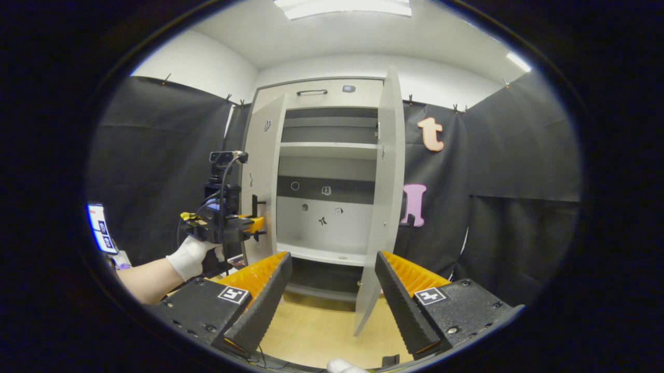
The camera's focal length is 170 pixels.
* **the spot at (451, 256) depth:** 45.3 centimeters
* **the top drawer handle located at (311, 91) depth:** 27.3 centimeters
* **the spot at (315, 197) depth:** 45.1 centimeters
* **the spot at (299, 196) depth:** 45.4 centimeters
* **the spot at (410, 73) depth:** 53.9 centimeters
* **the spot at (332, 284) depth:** 34.8 centimeters
